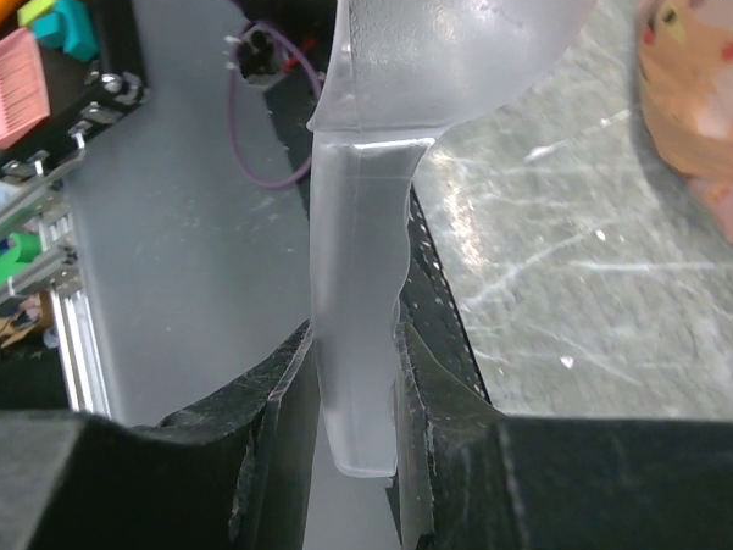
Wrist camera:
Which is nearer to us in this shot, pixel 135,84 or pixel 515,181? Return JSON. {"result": "pixel 515,181"}
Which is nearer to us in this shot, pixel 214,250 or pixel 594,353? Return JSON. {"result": "pixel 594,353"}
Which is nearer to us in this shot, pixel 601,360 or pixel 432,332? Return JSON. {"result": "pixel 601,360"}
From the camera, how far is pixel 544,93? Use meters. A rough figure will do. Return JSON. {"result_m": 0.41}
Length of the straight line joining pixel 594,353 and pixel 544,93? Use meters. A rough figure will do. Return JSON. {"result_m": 0.22}
